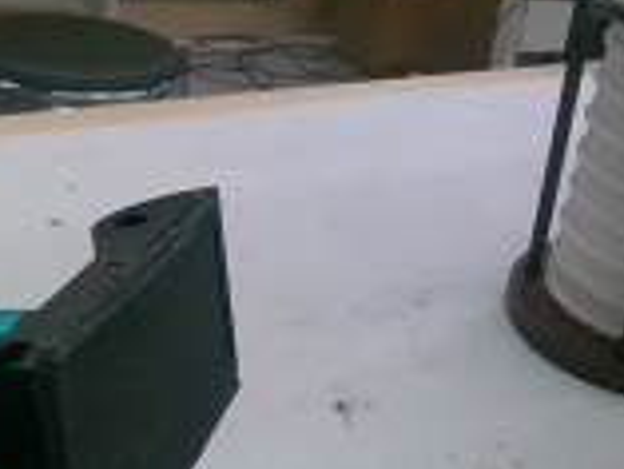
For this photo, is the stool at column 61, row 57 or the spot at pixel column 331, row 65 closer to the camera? stool at column 61, row 57
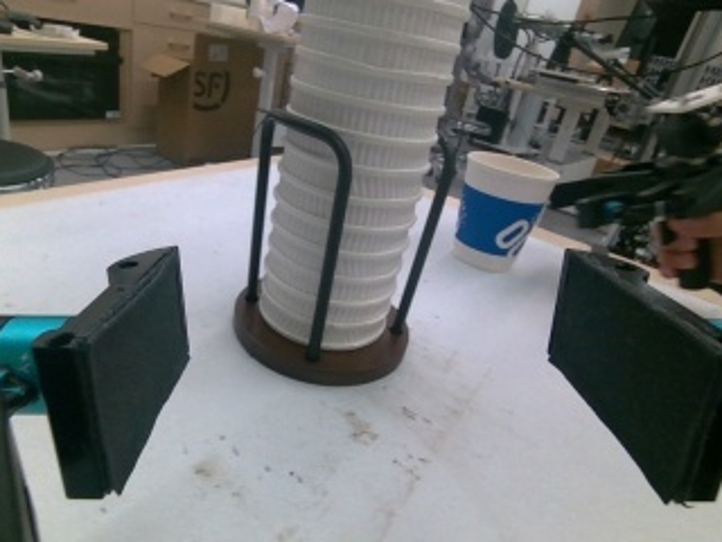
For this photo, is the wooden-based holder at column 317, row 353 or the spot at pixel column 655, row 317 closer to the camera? spot at pixel column 655, row 317
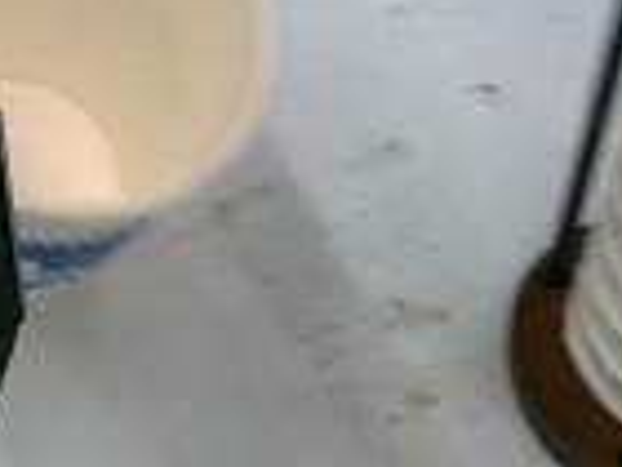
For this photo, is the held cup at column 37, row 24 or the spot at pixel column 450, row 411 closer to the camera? held cup at column 37, row 24
